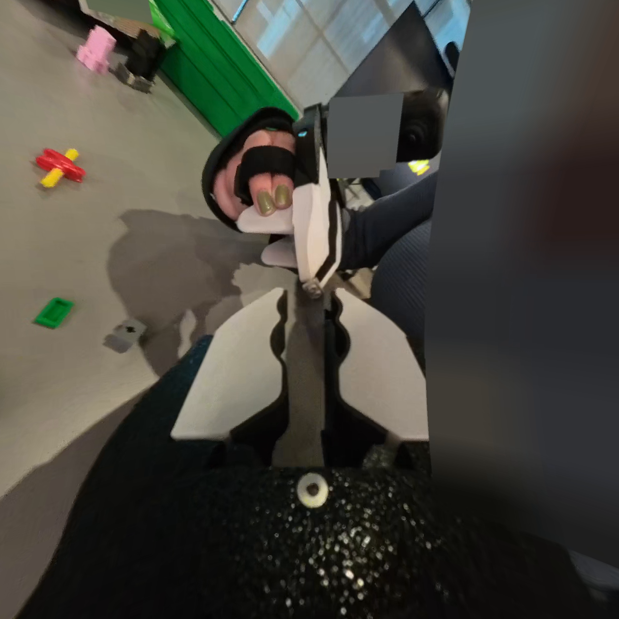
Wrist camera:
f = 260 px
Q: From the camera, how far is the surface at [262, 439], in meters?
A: The surface at [262, 439] has a depth from the camera of 0.071 meters.
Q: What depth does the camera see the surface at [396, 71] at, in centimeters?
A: From where the picture was taken, the surface at [396, 71] is about 217.3 centimeters away.
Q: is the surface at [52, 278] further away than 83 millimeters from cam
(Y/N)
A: Y
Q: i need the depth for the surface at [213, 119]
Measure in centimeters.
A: In this image, the depth of the surface at [213, 119] is roughly 49.6 centimeters.
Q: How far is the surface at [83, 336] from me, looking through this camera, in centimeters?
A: The surface at [83, 336] is at a depth of 13.3 centimeters.
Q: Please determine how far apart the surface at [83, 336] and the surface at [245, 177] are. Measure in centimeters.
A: The distance separating the surface at [83, 336] and the surface at [245, 177] is roughly 12.8 centimeters.
